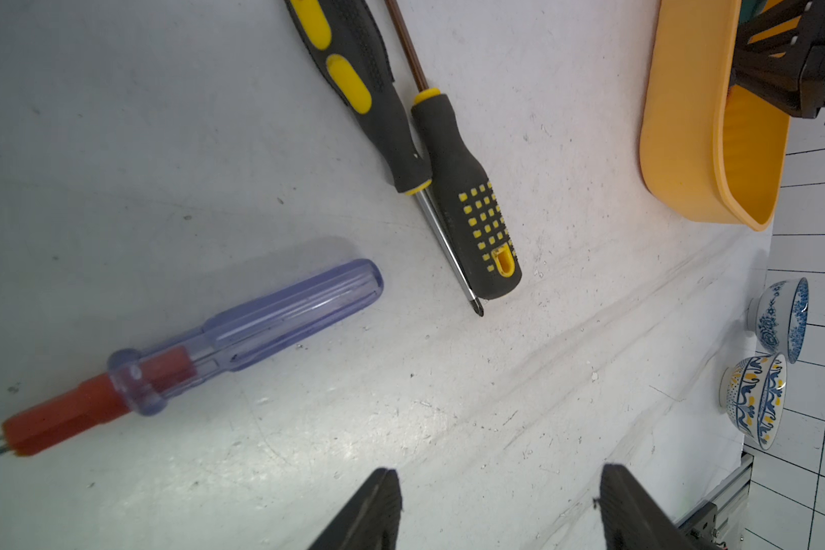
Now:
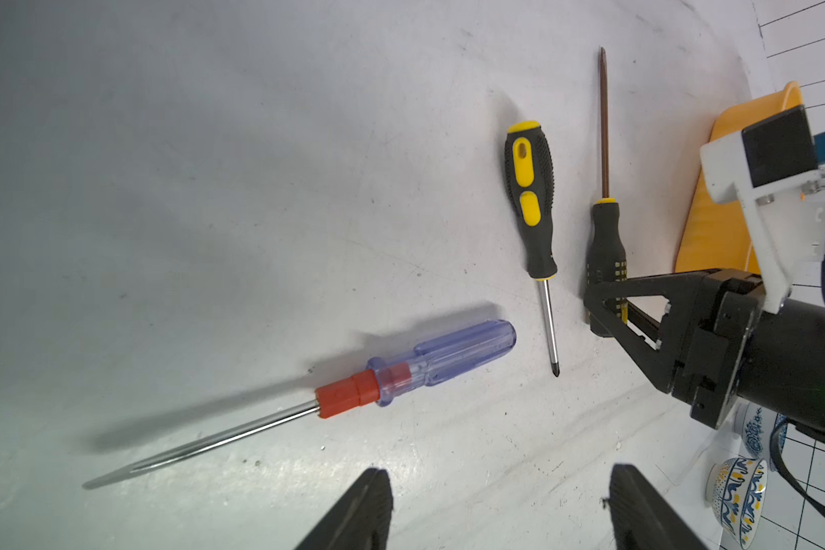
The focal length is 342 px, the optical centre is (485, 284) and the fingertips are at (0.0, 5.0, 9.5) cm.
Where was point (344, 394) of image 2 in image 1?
[61, 416]
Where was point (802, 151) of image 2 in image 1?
out of view
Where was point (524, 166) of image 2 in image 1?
[309, 13]
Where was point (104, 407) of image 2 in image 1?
out of view
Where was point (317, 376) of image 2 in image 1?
[24, 396]
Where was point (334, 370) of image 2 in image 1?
[56, 381]
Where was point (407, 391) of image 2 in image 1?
[193, 386]
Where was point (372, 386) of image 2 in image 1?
[111, 394]
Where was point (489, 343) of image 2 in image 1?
[329, 296]
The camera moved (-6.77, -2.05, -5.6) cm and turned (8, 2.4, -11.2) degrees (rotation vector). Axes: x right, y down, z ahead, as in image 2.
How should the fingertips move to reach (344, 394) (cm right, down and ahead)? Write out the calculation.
Match in image 1: (61, 416)
Lens distortion: small
With the camera's turn undone = (61, 416) rotated by (-8, -2.4, 11.2) degrees = (-26, 385)
Shift in x = -26 - 344 = -370 px
Pixels from centre = -26 - 485 = -511 px
Depth = (focal length * move right - pixels from centre * move ahead) / shift = (342 * (-6.77) - (-511) * (-5.6)) / (-370) = (-2315.34 - 2861.6) / (-370) = -5176.94 / (-370) = 14.0 cm
Right of the camera ≈ -5.8 cm
Down from the camera ≈ 4.3 cm
From the fingertips = (right, down, depth) - fingertips = (-5.8, 4.3, 14.0) - (0.0, 5.0, 9.5) = (-5.8, -0.7, 4.5) cm
Would closing now pinch that exact spot? no
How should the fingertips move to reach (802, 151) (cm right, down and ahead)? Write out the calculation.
Match in image 1: out of view, so can't triangulate
Depth ≈ 14.6 cm
Right of the camera ≈ 13.5 cm
Down from the camera ≈ -5.4 cm
From the fingertips = (right, down, depth) - fingertips = (13.5, -5.4, 14.6) - (0.0, 5.0, 9.5) = (13.5, -10.4, 5.1) cm
Would closing now pinch that exact spot? no
